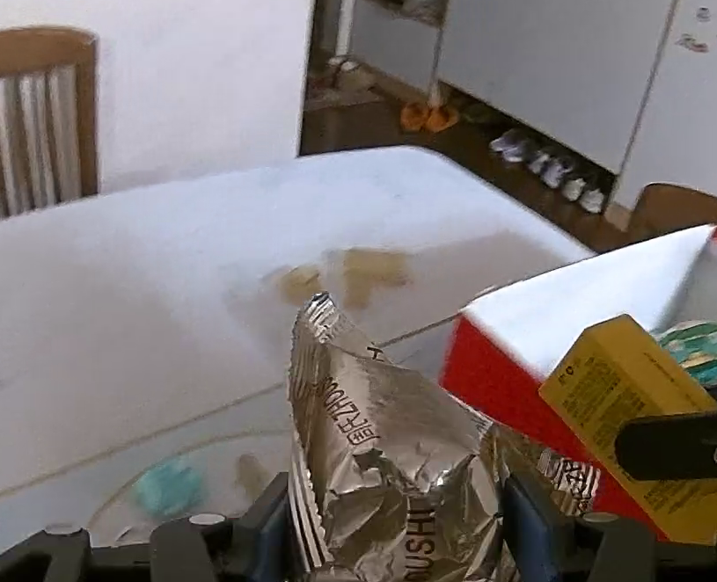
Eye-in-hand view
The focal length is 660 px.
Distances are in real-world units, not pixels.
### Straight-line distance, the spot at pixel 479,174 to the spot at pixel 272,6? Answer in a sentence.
A straight line from the spot at pixel 479,174 to the spot at pixel 272,6 would be 1.375 m long.

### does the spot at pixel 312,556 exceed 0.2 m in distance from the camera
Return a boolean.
false

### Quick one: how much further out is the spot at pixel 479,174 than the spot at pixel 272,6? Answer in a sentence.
The spot at pixel 479,174 sits deeper in the scene than the spot at pixel 272,6, by 1.194 m.

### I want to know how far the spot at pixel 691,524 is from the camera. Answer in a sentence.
From the lens, the spot at pixel 691,524 is about 0.163 m away.

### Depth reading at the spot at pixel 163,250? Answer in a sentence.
The distance between the lens and the spot at pixel 163,250 is 0.544 m.

